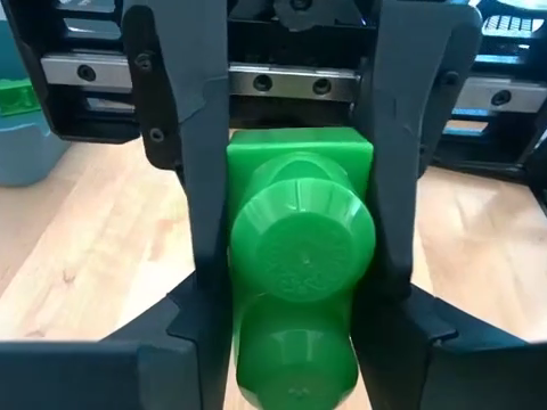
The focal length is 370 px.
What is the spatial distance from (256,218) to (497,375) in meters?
0.043

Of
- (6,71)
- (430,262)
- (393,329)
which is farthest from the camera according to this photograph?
(6,71)

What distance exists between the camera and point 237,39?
4.76 inches

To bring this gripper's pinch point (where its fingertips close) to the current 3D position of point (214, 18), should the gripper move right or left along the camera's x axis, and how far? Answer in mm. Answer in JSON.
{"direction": "left", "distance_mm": 20}

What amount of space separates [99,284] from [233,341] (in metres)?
0.253

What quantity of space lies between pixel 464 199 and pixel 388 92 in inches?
17.19

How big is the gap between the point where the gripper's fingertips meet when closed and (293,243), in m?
0.042

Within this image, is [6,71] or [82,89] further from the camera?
[6,71]

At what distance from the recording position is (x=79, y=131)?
0.143m

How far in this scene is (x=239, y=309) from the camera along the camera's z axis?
8.7 cm

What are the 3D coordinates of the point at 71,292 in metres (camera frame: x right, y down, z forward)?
(-0.166, 0.072, 0.292)

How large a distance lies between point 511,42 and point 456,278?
0.999 feet

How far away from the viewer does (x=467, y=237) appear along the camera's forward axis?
430mm

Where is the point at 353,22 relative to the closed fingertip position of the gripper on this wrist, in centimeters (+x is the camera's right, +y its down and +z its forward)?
(2.2, -8.0, 1.3)

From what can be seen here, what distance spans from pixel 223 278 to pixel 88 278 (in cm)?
26.6

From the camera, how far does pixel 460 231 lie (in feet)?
1.428

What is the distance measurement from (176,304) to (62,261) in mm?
290

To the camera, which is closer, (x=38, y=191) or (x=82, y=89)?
(x=82, y=89)

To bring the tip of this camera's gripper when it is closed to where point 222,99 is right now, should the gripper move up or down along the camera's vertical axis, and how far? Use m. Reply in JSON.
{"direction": "up", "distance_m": 0.046}

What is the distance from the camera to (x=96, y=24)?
131 millimetres

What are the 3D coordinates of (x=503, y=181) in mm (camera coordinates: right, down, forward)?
(316, -32, 523)

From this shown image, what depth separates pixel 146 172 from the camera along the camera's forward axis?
401 millimetres

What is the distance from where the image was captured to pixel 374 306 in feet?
0.263

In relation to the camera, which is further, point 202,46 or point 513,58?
point 513,58

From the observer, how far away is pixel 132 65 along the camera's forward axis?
0.113 meters

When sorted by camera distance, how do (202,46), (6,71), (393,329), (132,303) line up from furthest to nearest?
(6,71)
(132,303)
(202,46)
(393,329)

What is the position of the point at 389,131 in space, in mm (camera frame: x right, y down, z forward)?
(28, -18, 90)
